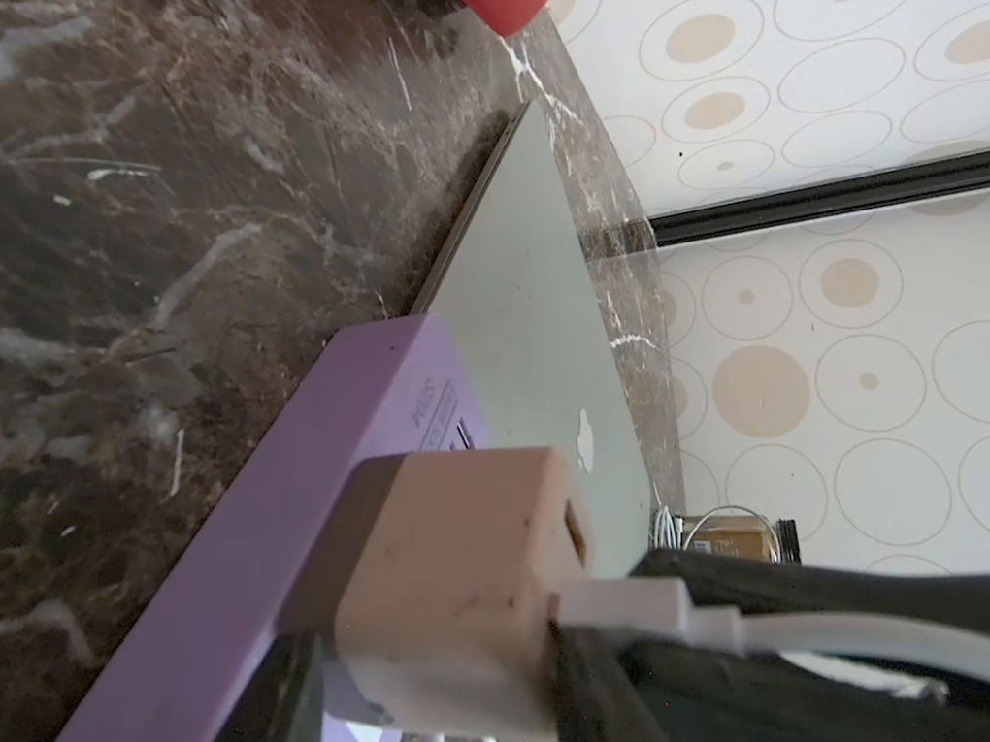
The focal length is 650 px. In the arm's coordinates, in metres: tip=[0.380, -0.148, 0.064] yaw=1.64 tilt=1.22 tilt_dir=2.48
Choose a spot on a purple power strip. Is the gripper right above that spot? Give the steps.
Purple power strip: at (242, 599)
Going straight down, the gripper lands at: (430, 663)
Gap right in the image ~ 0.001 m
Gap up in the image ~ 0.006 m
Image right, in the arm's axes = (cos(yaw), sin(yaw)) = (cos(1.64), sin(1.64)) = (-0.069, 0.998)
Image up, in the arm's axes = (-sin(yaw), cos(yaw)) = (-0.998, -0.069)
Move = gap right * image right + gap up * image up = 0.001 * (-0.069, 0.998) + 0.006 * (-0.998, -0.069) = (-0.006, 0.001) m
Target = tip + move = (0.380, -0.148) + (-0.006, 0.001) = (0.374, -0.147) m
Distance to move = sqrt((-0.006)**2 + 0.001**2) = 0.006 m
Lined up (within 0.02 m)? 0.006 < 0.02, so yes
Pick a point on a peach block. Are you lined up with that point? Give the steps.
Peach block: at (445, 580)
Going straight down, the gripper lands at: (430, 663)
Gap right in the image ~ 0.005 m
Gap up in the image ~ 0.010 m
Image right, in the arm's axes = (cos(yaw), sin(yaw)) = (cos(1.64), sin(1.64)) = (-0.069, 0.998)
Image up, in the arm's axes = (-sin(yaw), cos(yaw)) = (-0.998, -0.069)
Move = gap right * image right + gap up * image up = 0.005 * (-0.069, 0.998) + 0.010 * (-0.998, -0.069) = (-0.010, 0.004) m
Target = tip + move = (0.380, -0.148) + (-0.010, 0.004) = (0.370, -0.144) m
Distance to move = sqrt((-0.010)**2 + 0.004**2) = 0.011 m
Lined up (within 0.02 m)? 0.011 < 0.02, so yes
